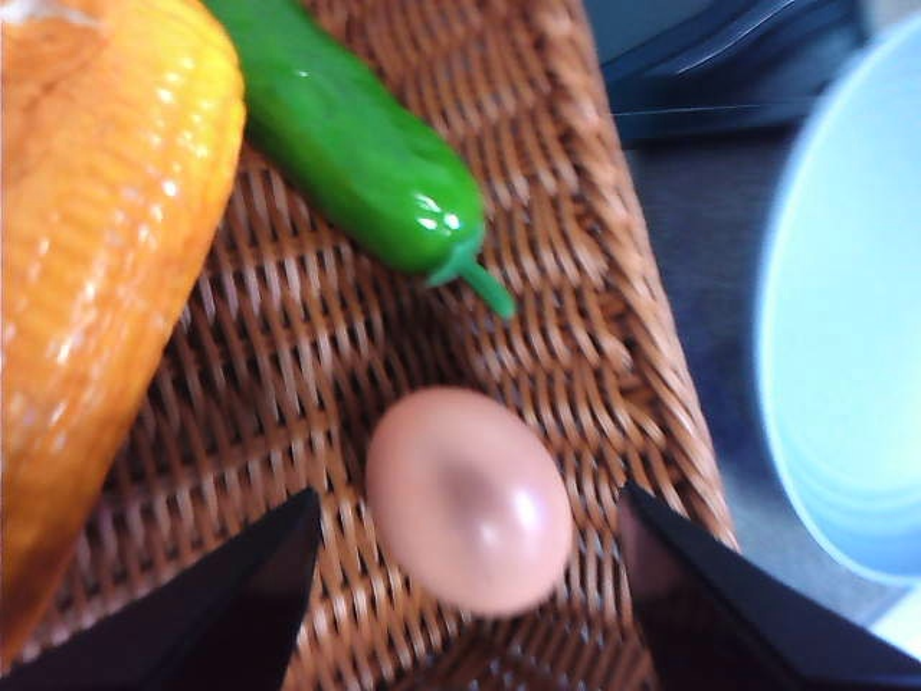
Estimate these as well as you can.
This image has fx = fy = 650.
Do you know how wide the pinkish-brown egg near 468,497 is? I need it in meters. 0.056 m
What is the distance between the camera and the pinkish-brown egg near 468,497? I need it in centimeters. 14.4 cm
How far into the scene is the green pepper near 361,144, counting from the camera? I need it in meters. 0.146 m
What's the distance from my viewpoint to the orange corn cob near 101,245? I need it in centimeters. 10.5 cm
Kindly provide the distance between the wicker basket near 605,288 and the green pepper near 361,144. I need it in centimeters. 6.6 cm
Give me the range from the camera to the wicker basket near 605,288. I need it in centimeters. 16.0 cm
